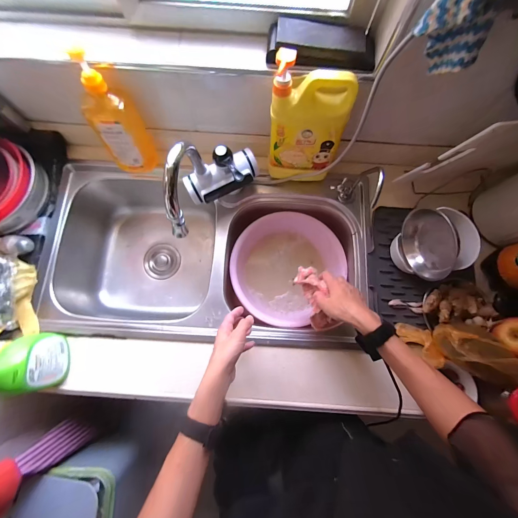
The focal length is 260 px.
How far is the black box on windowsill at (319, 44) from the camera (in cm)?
44.1
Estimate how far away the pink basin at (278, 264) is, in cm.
72.3
